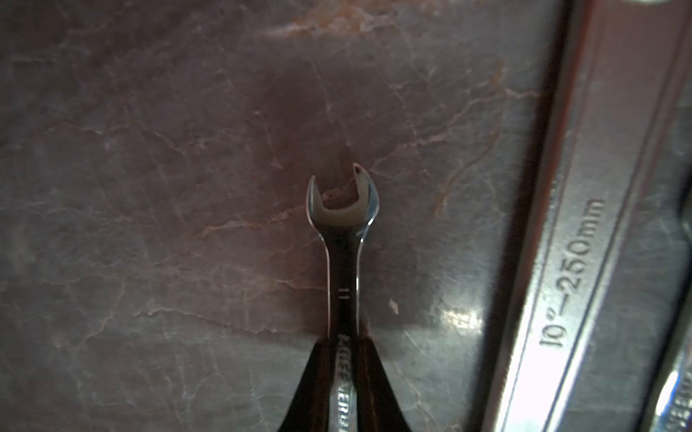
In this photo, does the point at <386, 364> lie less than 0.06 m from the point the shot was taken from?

No

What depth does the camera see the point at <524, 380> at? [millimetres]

About 81 mm

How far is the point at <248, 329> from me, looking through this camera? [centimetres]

About 10.3 cm

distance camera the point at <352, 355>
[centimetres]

About 9.2 cm

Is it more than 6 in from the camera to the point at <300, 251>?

No

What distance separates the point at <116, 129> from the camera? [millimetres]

About 89 mm

